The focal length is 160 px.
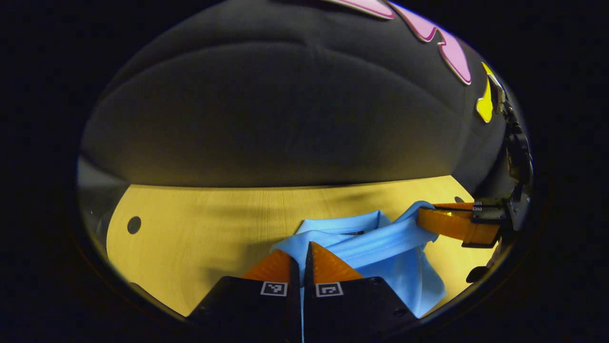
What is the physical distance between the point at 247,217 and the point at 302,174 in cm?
12.0

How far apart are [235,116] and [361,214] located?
0.848 ft

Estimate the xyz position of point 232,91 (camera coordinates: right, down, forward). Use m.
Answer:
(-0.065, -0.087, 0.109)

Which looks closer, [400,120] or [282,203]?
[400,120]

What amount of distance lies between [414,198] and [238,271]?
1.258 feet

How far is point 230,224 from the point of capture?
0.21 m

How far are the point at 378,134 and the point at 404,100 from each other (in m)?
0.07

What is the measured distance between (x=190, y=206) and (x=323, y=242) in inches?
9.33

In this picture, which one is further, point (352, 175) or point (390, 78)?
point (352, 175)

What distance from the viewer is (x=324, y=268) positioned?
87mm

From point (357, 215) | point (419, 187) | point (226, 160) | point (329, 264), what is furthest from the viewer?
point (419, 187)

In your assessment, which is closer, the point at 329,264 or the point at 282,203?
the point at 329,264

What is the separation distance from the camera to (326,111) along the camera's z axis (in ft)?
0.47

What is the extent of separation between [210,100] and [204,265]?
0.792 feet

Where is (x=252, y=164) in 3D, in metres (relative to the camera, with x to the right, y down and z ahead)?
(-0.073, -0.018, 0.209)

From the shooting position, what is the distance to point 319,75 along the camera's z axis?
10.6 centimetres

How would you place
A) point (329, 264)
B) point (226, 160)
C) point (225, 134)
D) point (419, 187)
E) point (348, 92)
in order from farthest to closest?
point (419, 187)
point (226, 160)
point (225, 134)
point (348, 92)
point (329, 264)

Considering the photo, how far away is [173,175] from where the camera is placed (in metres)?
0.20

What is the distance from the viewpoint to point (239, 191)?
262mm

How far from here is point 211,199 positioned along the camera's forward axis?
0.24 m

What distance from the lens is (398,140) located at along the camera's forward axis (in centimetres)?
19.5

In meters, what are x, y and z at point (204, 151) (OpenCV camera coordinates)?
(-0.131, -0.036, 0.169)

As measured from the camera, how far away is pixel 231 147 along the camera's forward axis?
0.17 meters
